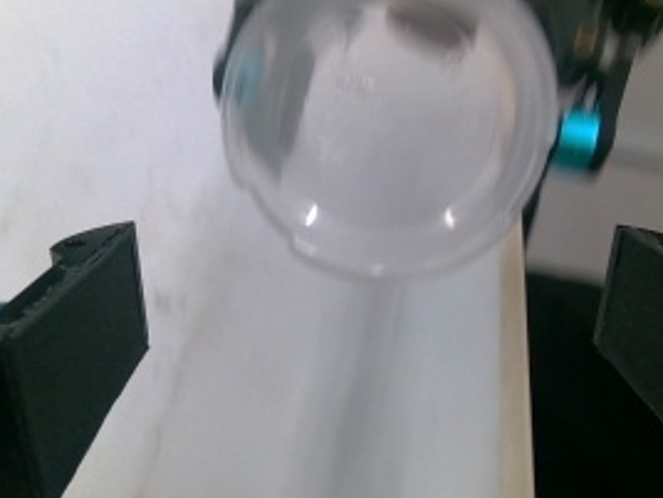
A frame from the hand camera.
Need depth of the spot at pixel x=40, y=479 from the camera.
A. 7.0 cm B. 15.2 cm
A
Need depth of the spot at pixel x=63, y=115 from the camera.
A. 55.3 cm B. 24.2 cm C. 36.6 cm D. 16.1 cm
C
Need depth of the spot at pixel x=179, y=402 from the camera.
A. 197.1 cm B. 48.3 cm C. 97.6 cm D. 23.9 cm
D
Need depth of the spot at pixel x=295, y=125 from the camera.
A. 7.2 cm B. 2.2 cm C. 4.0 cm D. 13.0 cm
D
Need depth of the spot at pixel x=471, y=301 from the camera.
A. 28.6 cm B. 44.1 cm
A
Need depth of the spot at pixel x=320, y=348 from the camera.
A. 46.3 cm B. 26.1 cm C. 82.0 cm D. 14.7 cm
B
